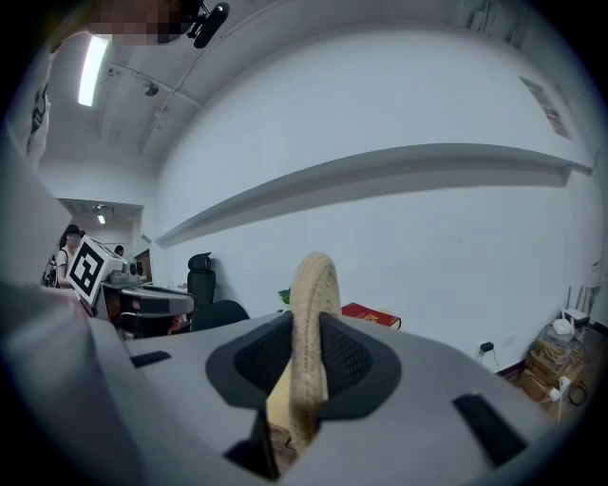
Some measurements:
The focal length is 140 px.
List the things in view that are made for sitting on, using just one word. Chairs
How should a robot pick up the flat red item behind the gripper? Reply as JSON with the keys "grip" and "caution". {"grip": "close the jaws on two opposite edges", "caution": "squeeze gently and keep it level"}
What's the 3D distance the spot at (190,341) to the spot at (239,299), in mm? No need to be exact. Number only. 1232
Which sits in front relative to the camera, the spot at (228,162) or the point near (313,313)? point near (313,313)
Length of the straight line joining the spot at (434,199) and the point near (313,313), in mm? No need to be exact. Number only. 842
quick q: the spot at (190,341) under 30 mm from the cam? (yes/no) No.
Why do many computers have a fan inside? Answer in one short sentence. The fan moves air to carry heat away from the parts.
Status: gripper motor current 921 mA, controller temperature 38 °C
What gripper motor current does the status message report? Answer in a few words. 921 mA
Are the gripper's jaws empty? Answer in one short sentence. No, there is something between the jaws.
